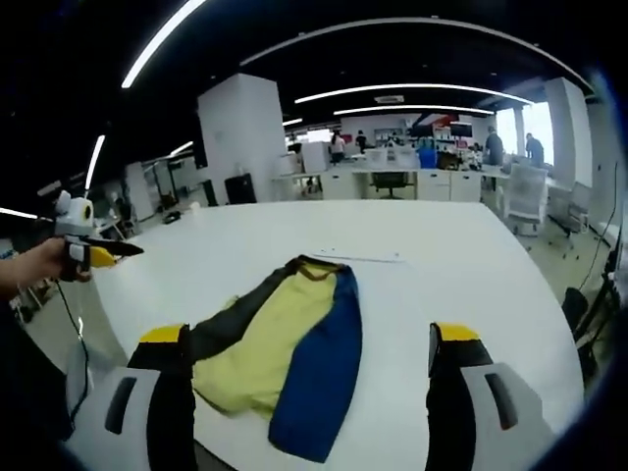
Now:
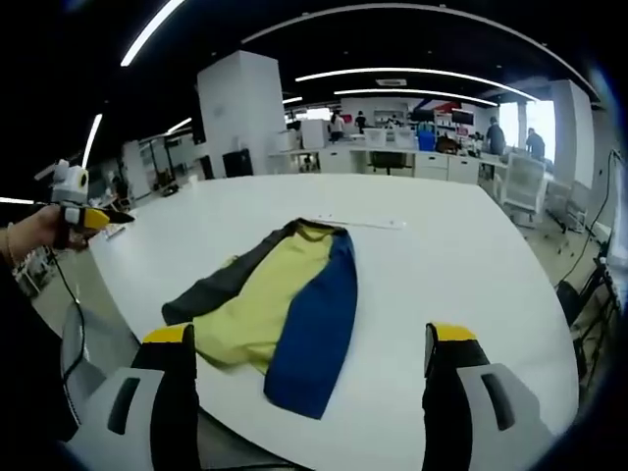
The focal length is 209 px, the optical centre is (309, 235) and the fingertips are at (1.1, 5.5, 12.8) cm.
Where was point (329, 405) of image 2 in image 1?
[333, 449]
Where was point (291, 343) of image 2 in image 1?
[296, 390]
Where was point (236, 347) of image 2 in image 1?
[240, 396]
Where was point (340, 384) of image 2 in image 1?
[345, 429]
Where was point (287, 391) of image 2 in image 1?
[291, 436]
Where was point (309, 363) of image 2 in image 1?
[313, 411]
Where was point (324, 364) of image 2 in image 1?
[328, 411]
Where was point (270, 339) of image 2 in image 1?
[273, 388]
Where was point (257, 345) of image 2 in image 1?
[261, 395]
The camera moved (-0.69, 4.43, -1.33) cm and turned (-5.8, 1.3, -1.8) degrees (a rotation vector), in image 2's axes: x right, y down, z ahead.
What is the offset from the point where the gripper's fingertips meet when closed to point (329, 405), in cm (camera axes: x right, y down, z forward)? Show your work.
Same point in image 1: (333, 449)
Lens distortion: too large to triangulate
Depth by eye ≈ 19.4 cm
Right of the camera ≈ 2.5 cm
Down from the camera ≈ 21.1 cm
Offset = (right, down, depth) − fingertips = (2.5, 21.1, 19.4) − (1.1, 5.5, 12.8) = (1.4, 15.6, 6.6) cm
Is that point where the fingertips would close? no
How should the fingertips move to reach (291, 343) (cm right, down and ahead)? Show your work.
Same point in image 1: (296, 390)
Lens distortion: too large to triangulate
Depth by eye ≈ 26.7 cm
Right of the camera ≈ -2.5 cm
Down from the camera ≈ 15.3 cm
Offset = (right, down, depth) − fingertips = (-2.5, 15.3, 26.7) − (1.1, 5.5, 12.8) = (-3.6, 9.8, 13.9) cm
Is that point where the fingertips would close? no
